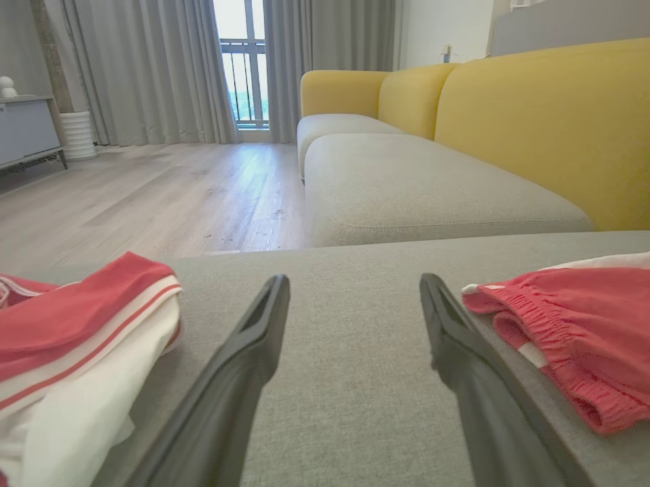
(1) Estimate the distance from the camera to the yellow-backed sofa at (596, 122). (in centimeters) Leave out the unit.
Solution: 66.5
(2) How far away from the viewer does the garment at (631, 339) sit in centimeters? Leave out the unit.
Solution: 17.7
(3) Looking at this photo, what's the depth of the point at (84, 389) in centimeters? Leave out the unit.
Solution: 17.2
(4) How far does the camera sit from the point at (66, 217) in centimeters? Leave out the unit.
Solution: 162.8
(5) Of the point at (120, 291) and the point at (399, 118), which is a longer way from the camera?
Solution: point at (399, 118)
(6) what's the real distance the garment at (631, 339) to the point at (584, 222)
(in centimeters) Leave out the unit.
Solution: 58.8
